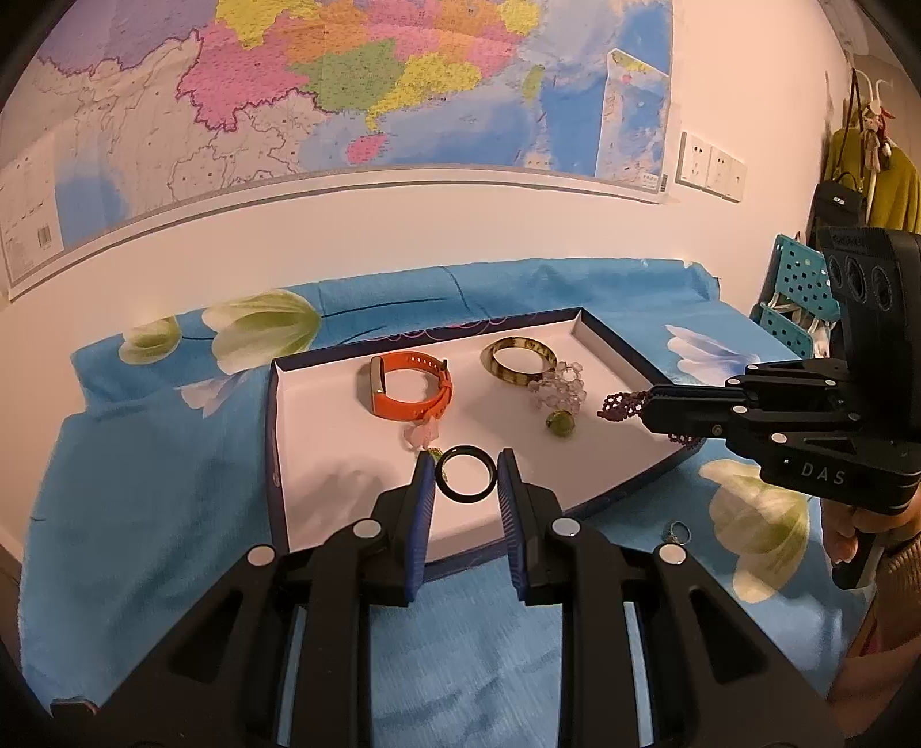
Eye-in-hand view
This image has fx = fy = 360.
(1) For my lab report, what is the width of the orange watch at (388,408), in centimeters? Round it. Say it as you would aloud.
Solution: Six centimetres
(2) distance the blue flowered cloth at (174,468) and the green stone at (561,422)
Report lengths in centimeters. Round it. Say it as you would aloud.
Solution: Twenty-nine centimetres
(3) please estimate depth for the orange watch at (388,408)
Report lengths in centimeters. Round it. Say it as you would aloud.
Solution: Twenty-four centimetres
